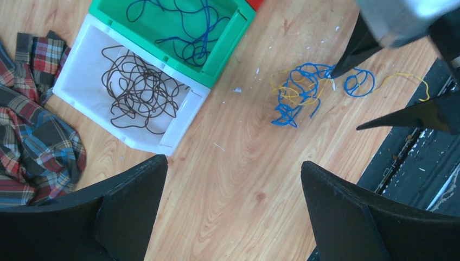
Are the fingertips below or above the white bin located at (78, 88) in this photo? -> In the photo, the fingertips are below the white bin located at (78, 88).
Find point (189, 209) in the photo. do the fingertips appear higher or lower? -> In the photo, the fingertips appear higher than point (189, 209).
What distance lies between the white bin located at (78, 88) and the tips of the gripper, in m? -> Looks like 0.307 meters.
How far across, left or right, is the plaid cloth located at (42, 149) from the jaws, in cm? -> My estimate is 33.3 centimeters to the left.
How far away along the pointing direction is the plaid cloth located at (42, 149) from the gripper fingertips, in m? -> Estimated 0.147 meters.
